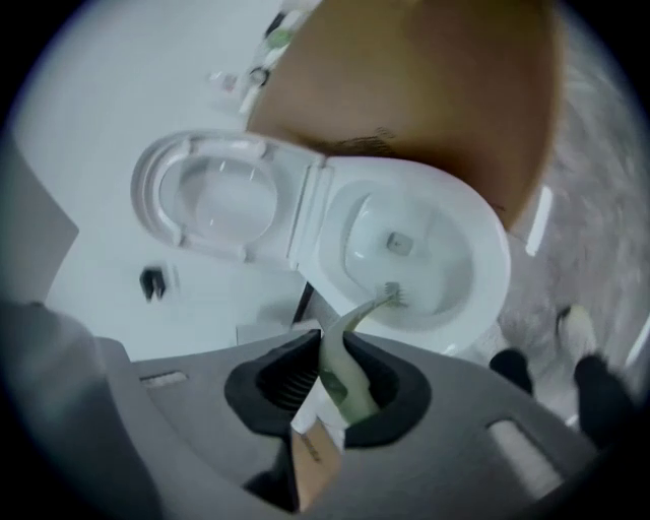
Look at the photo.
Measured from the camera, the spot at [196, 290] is 0.756 meters away.
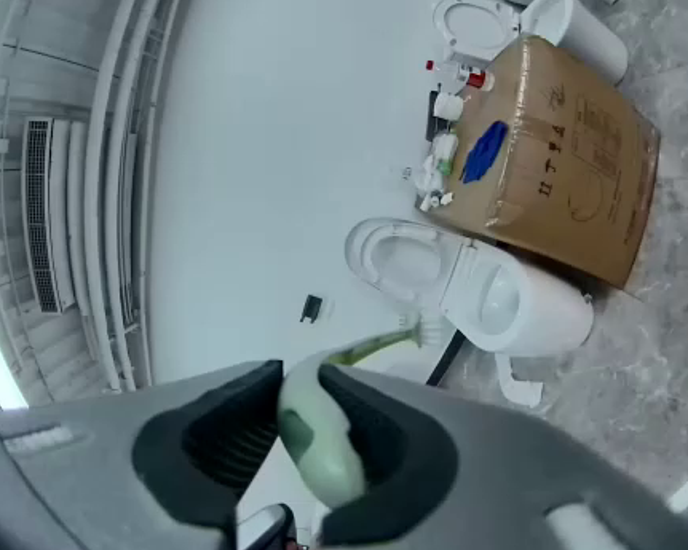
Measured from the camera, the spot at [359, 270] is 1.221 meters away.
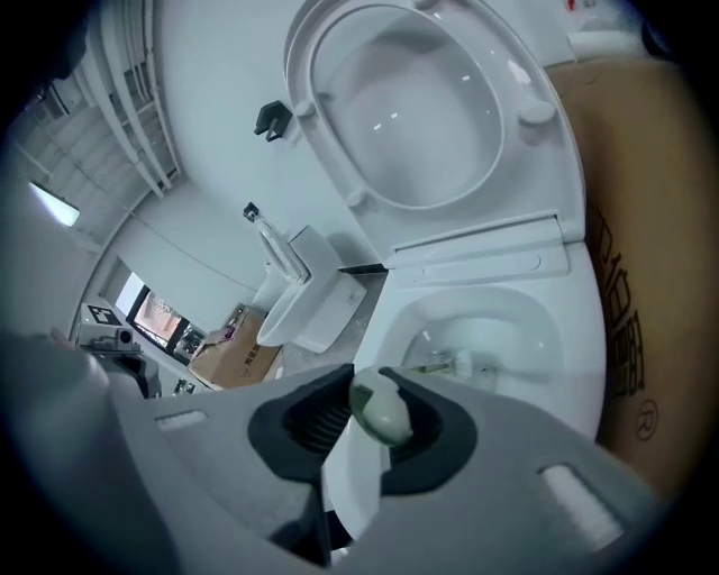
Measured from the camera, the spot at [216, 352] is 1.299 meters away.
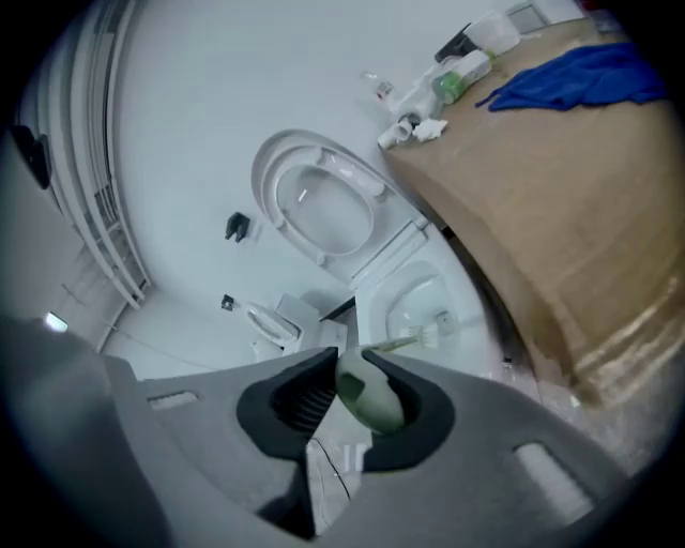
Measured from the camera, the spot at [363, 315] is 0.538 meters away.
